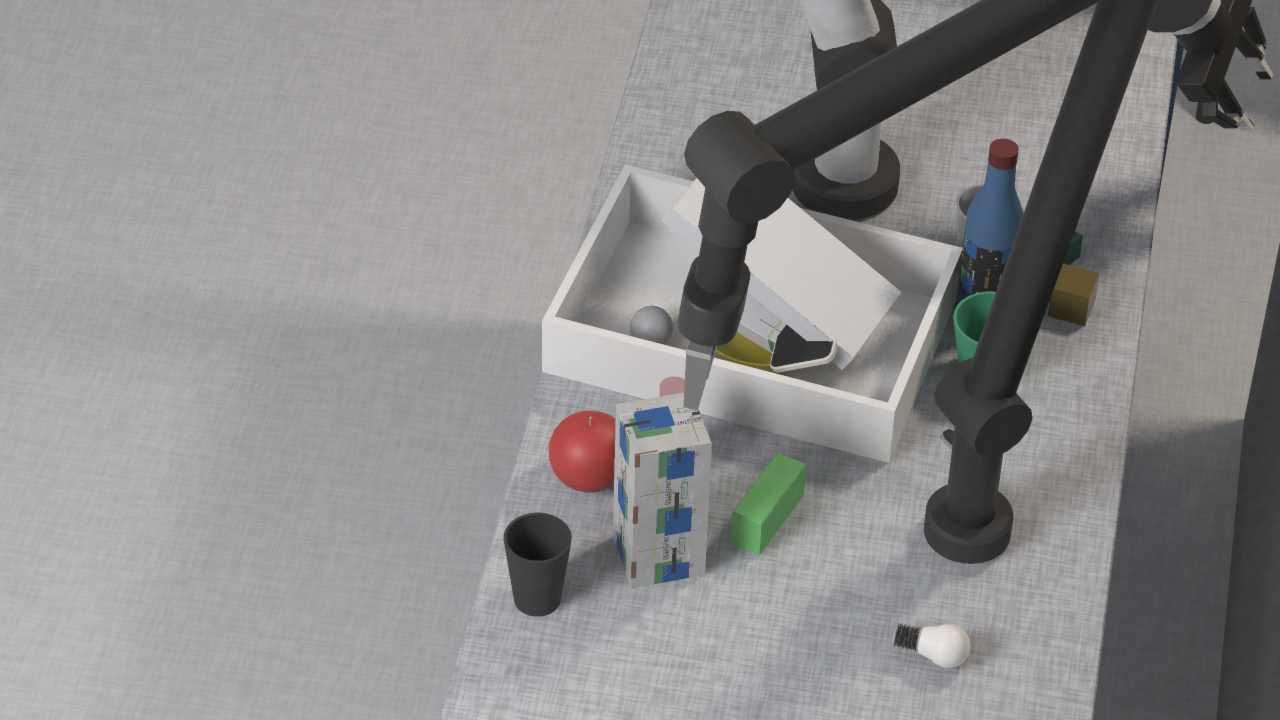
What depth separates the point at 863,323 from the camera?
3708mm

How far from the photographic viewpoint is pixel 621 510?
3531mm

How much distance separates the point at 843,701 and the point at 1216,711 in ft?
3.324

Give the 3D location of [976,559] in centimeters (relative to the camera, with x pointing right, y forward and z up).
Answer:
(33.5, 357.5, -19.9)

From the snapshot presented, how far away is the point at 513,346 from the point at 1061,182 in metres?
1.568

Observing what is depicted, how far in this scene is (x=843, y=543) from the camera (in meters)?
3.600

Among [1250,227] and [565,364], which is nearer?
[565,364]

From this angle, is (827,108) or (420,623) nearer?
(827,108)

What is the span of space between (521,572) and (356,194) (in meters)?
1.572

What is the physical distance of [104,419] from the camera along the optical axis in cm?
463.6

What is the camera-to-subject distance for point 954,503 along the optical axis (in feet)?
11.670

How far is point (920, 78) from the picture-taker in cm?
307.3

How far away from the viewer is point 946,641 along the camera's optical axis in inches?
136.17

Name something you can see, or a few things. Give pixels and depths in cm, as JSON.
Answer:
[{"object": "box", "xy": [803, 275], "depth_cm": 370.5}, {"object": "bottle", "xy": [991, 223], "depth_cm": 372.4}]

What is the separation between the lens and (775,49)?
414.9 centimetres

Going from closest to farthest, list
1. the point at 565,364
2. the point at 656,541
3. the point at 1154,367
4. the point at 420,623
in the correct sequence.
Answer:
the point at 656,541 → the point at 565,364 → the point at 420,623 → the point at 1154,367

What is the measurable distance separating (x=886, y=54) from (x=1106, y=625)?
4.950 feet

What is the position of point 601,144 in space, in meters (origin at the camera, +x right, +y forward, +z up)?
(-0.054, 5.042, 0.303)
